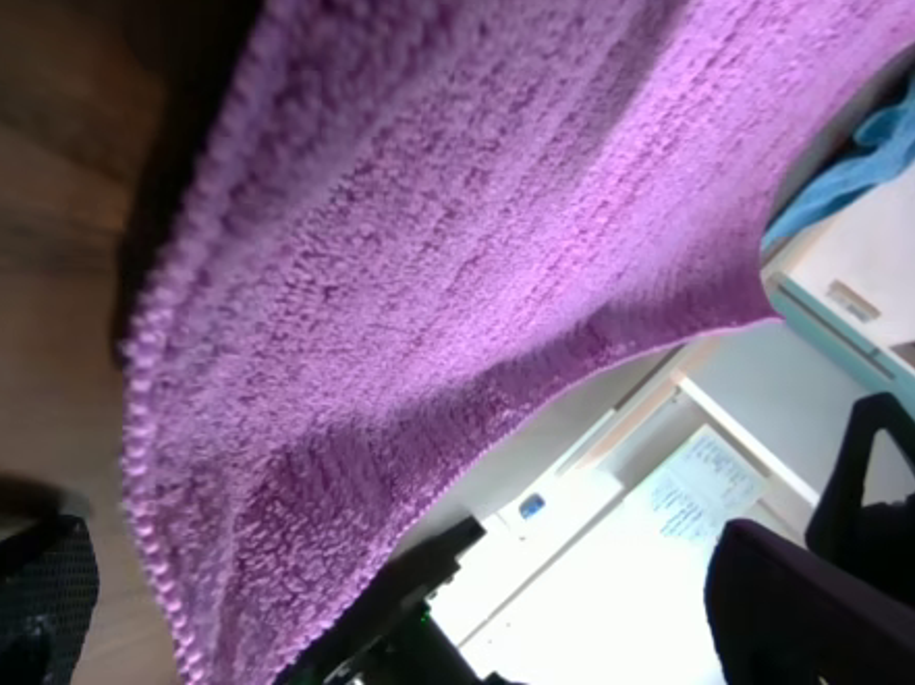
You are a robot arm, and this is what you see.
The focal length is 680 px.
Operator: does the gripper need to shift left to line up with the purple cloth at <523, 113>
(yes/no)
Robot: No
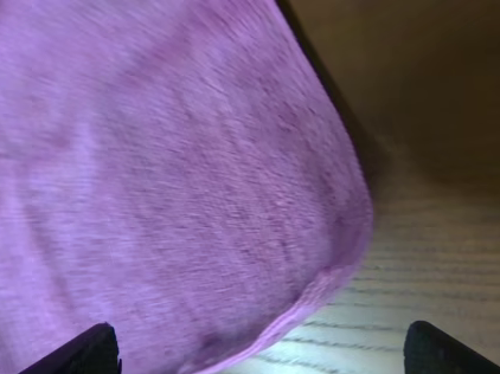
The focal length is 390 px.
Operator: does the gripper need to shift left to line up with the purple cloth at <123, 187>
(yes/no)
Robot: Yes
